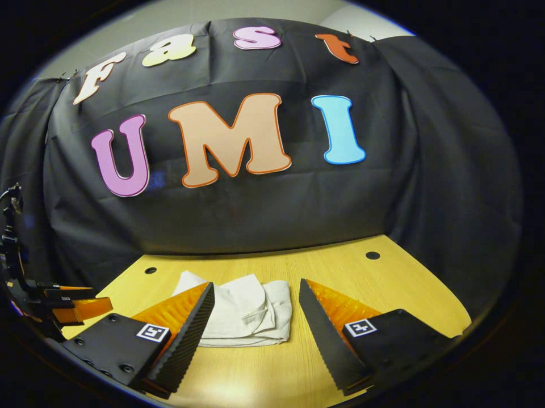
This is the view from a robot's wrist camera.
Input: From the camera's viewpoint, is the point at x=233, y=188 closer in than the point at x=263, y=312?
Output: no
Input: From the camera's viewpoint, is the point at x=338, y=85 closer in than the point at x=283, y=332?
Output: no
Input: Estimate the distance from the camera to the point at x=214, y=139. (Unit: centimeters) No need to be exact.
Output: about 52 centimeters
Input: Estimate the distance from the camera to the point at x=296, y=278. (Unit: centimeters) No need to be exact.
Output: about 52 centimeters
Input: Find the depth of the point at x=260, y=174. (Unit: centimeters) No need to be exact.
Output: about 57 centimeters
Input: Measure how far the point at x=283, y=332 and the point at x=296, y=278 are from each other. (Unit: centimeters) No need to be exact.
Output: about 24 centimeters
